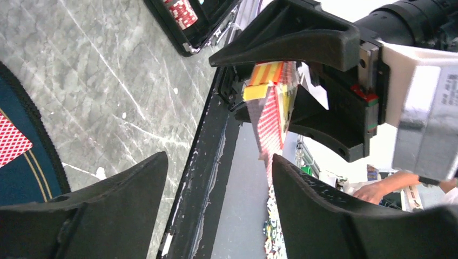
Q1. By how much, and which way, is the thin red-backed card at (14, 143) off to the side of the gripper? Measure in cm.
A1. Left by 19.0 cm.

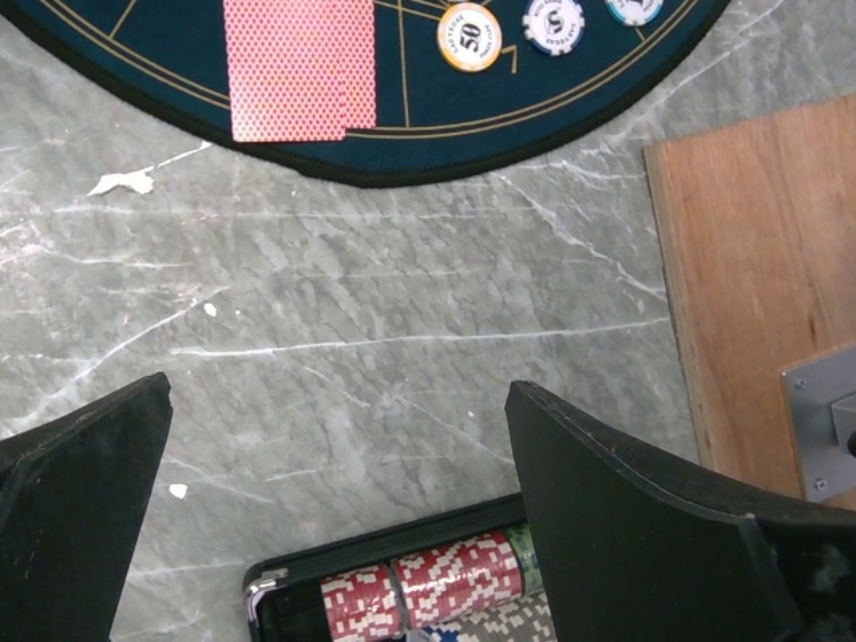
Q2. By how much, and which way, is the wooden board at (783, 190) off to the side of the gripper? Measure in cm.
A2. Right by 29.0 cm.

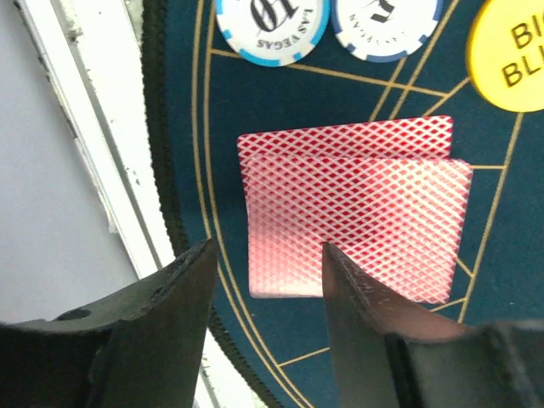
Q3. By how much, and which way, is the yellow disc at (541, 40) off to the side of the gripper? Measure in cm.
A3. Right by 9.9 cm.

